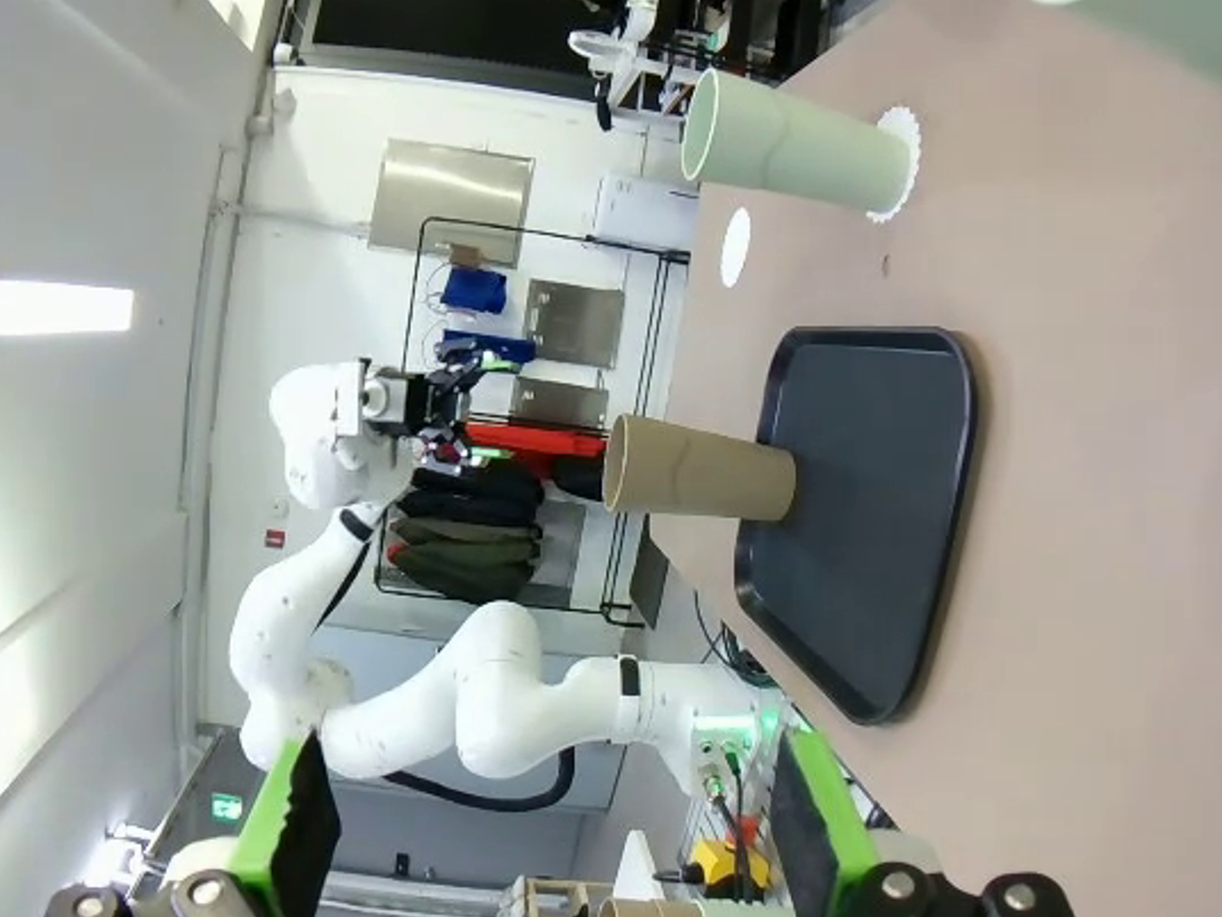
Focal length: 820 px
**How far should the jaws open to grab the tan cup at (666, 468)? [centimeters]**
roughly 7.0 cm

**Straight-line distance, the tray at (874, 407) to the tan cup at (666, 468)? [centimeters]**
roughly 17.9 cm

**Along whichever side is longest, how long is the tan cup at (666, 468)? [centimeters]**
roughly 17.0 cm

